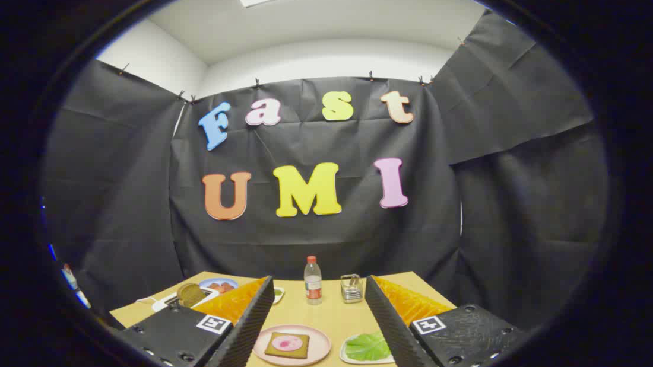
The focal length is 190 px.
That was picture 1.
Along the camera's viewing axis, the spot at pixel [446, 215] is 93.0 centimeters out.
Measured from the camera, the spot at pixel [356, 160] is 106.9 centimeters away.
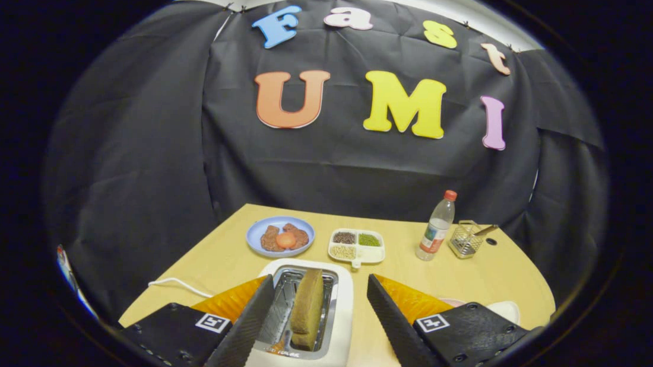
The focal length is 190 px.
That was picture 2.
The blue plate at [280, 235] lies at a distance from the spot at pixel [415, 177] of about 61.1 centimeters.
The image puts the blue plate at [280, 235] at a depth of 51.8 centimeters.
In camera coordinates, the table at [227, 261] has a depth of 40.1 centimeters.
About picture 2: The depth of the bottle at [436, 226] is 43.6 centimeters.
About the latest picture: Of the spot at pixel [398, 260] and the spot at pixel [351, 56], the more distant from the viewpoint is the spot at pixel [351, 56].
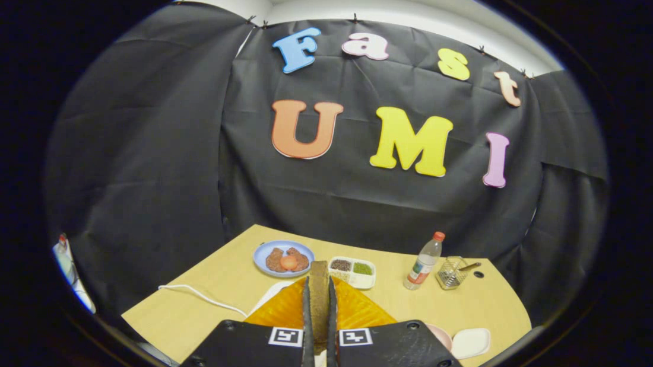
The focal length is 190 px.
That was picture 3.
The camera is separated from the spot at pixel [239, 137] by 79.5 centimeters.
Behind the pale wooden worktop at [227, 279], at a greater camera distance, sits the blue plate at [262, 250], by 17.7 centimeters.
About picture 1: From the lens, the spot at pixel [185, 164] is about 98.7 centimeters away.
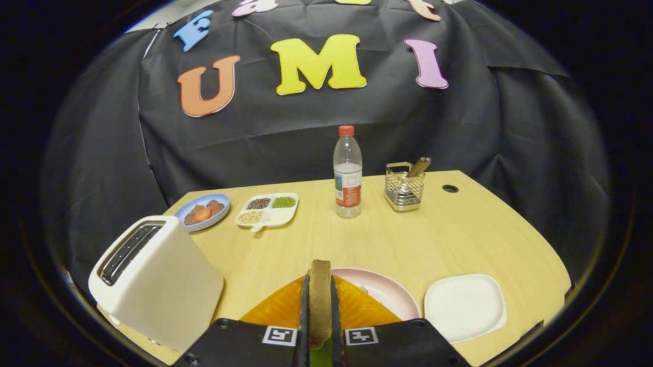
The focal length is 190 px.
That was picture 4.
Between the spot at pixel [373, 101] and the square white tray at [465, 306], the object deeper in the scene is the spot at pixel [373, 101].
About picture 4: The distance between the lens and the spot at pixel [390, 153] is 78.6 centimeters.
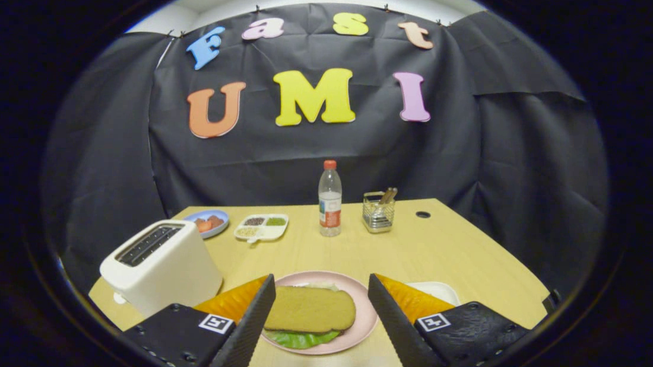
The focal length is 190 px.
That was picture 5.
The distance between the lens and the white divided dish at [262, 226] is 56.5 centimeters.
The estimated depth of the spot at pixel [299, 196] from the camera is 89.2 centimeters.
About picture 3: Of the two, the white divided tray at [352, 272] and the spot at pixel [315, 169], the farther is the spot at pixel [315, 169].
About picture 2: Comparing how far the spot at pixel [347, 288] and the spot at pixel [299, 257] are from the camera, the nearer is the spot at pixel [347, 288].
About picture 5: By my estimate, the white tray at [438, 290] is 26.0 centimeters from the camera.
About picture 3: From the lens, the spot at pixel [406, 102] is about 74.6 centimeters away.
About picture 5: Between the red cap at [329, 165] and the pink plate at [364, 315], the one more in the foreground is the pink plate.
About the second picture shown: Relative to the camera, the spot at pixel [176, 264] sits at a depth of 33.1 centimeters.
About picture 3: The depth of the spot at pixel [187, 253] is 64.7 centimeters.
